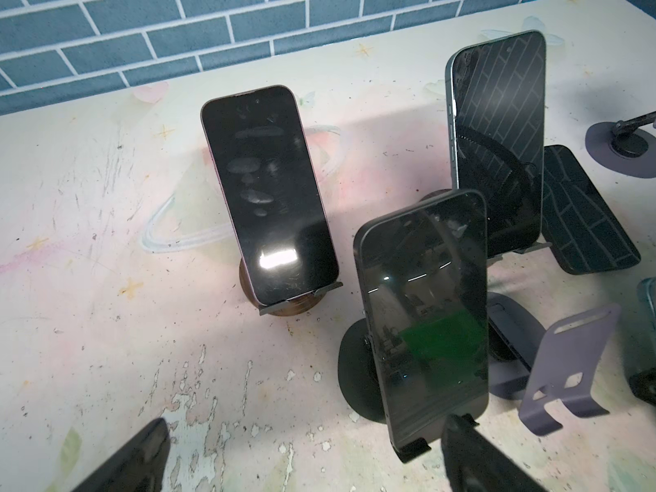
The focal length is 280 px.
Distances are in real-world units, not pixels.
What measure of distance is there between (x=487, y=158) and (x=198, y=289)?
0.274 meters

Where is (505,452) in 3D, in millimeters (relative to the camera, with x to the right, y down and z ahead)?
(135, 147, 213)

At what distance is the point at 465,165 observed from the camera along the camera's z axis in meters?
0.225

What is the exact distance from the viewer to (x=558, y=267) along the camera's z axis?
292 mm

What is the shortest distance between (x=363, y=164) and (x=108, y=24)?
41.6 centimetres

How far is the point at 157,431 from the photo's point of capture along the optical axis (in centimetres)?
7.6

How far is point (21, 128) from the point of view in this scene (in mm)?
380

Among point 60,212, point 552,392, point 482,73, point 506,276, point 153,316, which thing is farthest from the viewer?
point 60,212

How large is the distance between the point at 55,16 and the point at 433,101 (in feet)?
1.735

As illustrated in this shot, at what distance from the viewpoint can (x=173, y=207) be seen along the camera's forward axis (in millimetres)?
317

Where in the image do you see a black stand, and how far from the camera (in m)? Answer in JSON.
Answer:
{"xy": [358, 370], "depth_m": 0.234}

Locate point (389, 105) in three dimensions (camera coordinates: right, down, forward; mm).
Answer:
(83, -180, 410)

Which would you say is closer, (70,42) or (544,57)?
(544,57)

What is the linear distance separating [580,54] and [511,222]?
404mm

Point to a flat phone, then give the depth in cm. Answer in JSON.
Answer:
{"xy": [585, 217], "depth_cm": 31.3}

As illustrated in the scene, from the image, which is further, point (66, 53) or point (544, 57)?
point (66, 53)

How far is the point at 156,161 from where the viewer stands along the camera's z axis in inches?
13.88

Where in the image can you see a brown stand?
(286,304)

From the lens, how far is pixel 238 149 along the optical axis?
0.667 ft

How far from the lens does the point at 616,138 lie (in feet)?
1.218
